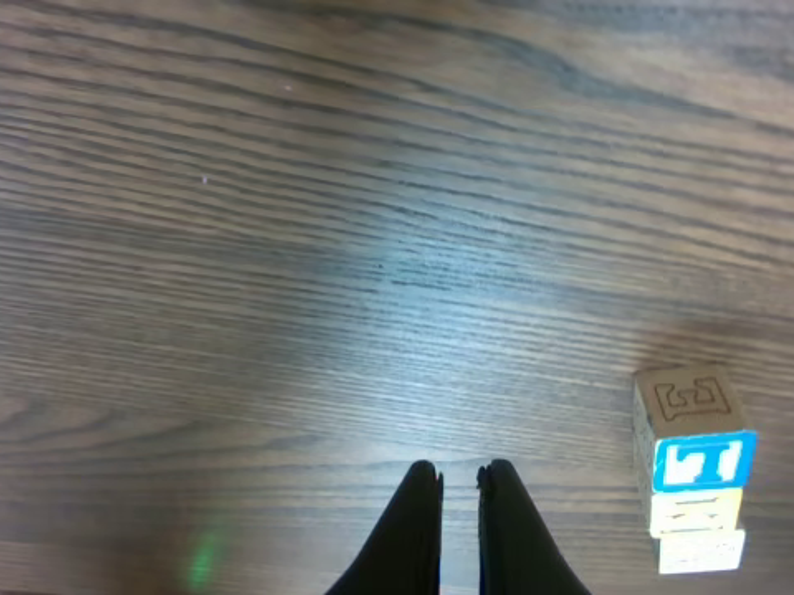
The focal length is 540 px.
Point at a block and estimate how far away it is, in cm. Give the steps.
Location: (695, 438)
Edges: (689, 368), (698, 488)
Apparent size = √((698 − 689)² + (488 − 368)²) = 120 px
Physical size ≈ 4.0 cm
Distance from the camera = focal length × physical size / apparent size = 540 × 4.0 / 120 = 18.0 cm
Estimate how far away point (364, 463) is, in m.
0.23
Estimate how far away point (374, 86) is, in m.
0.13
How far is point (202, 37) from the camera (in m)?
0.13
